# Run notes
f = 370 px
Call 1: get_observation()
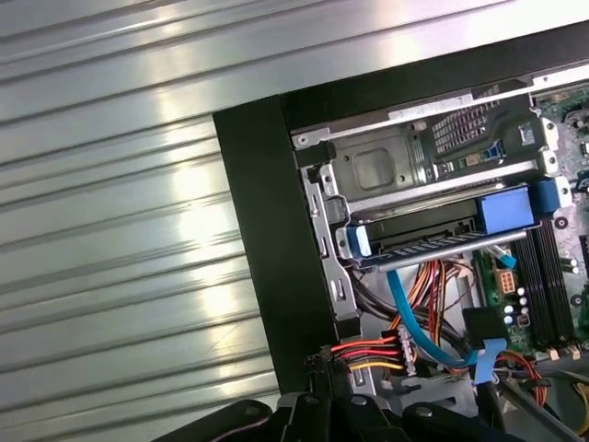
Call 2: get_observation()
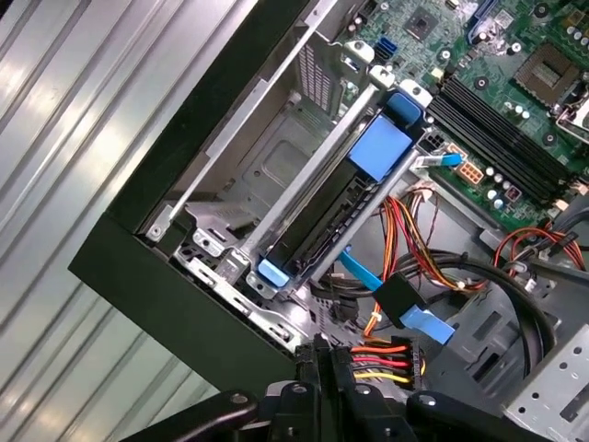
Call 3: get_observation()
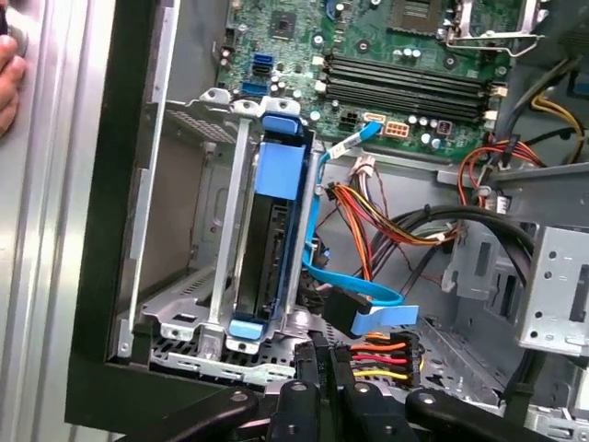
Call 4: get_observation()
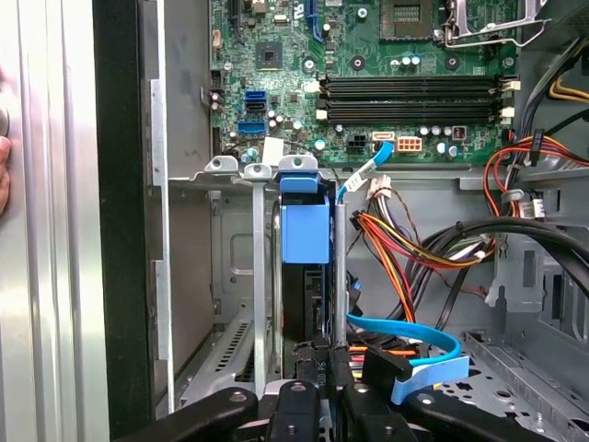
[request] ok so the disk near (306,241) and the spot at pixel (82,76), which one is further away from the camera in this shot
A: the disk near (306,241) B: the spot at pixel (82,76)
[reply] B: the spot at pixel (82,76)
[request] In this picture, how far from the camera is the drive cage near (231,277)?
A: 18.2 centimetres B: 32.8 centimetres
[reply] B: 32.8 centimetres
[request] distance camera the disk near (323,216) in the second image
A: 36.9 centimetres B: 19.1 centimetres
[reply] B: 19.1 centimetres
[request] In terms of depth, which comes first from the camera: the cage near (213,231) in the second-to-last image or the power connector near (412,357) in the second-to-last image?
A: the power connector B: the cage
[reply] A: the power connector
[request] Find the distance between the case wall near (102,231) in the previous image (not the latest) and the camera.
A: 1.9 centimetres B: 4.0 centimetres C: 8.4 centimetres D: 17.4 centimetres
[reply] D: 17.4 centimetres
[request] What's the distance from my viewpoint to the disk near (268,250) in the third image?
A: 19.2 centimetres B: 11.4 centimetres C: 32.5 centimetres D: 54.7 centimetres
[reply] A: 19.2 centimetres
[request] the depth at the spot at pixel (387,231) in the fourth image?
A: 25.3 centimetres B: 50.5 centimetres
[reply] A: 25.3 centimetres
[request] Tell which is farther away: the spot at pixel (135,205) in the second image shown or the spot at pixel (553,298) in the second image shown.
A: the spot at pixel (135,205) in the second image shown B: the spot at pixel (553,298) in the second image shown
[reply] B: the spot at pixel (553,298) in the second image shown
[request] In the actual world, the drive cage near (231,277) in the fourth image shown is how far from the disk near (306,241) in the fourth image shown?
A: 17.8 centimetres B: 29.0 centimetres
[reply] A: 17.8 centimetres
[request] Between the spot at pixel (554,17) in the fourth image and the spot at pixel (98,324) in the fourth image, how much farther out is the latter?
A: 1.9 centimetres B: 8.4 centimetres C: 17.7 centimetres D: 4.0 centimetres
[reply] B: 8.4 centimetres
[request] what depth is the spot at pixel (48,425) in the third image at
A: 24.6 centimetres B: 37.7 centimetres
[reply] B: 37.7 centimetres
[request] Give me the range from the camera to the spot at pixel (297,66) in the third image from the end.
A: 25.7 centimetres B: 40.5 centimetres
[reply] A: 25.7 centimetres
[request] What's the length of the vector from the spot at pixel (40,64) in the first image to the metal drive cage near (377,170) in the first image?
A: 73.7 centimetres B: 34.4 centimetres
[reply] B: 34.4 centimetres
